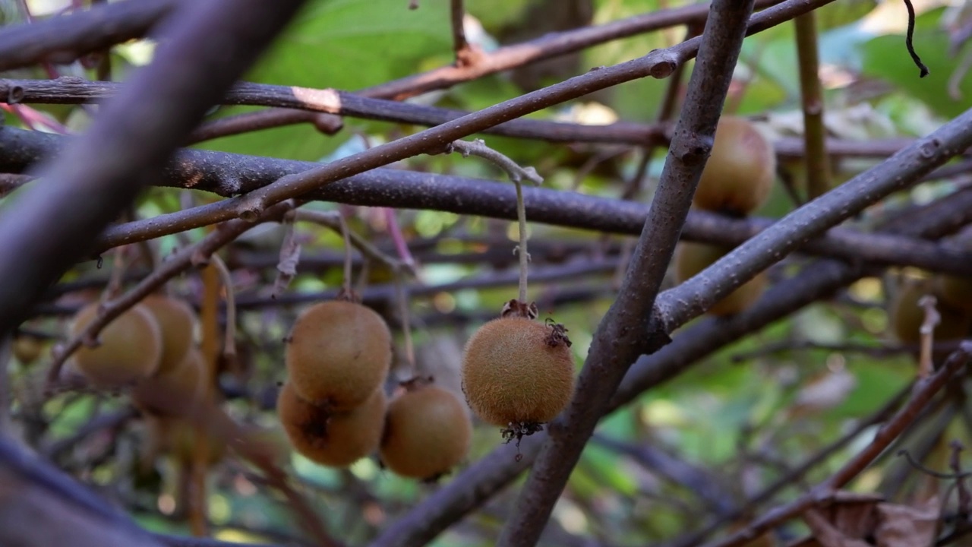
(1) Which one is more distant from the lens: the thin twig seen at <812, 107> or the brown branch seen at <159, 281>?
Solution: The thin twig
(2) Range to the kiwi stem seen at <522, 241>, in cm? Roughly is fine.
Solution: 50 cm
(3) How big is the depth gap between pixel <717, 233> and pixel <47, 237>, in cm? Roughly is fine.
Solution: 35 cm
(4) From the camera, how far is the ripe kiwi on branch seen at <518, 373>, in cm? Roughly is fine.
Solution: 48 cm
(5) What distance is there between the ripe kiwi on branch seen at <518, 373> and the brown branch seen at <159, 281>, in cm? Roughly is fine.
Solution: 15 cm
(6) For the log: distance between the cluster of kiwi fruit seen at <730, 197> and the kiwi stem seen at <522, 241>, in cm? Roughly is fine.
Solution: 18 cm
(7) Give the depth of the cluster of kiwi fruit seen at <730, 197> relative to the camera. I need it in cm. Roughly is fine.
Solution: 66 cm
